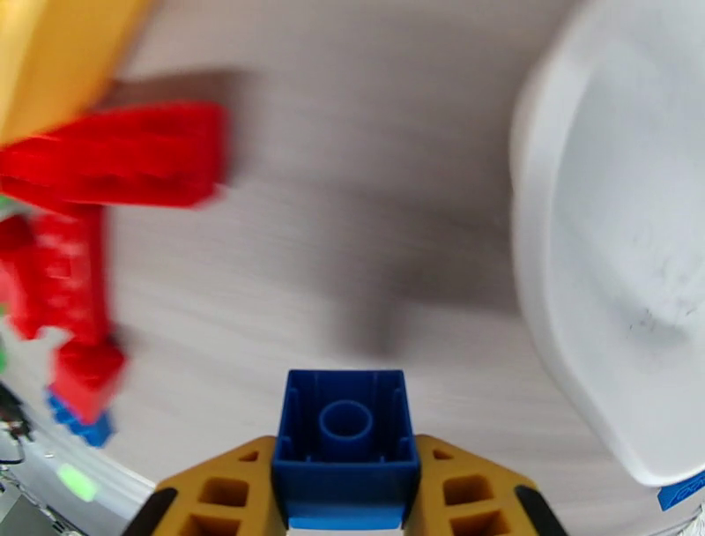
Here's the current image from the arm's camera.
distance from camera to the point at (256,345):
14 centimetres.
the point at (618,171) z-depth:
9 centimetres.
the point at (366,456)/the point at (550,439) farther from lens:
The point at (550,439).
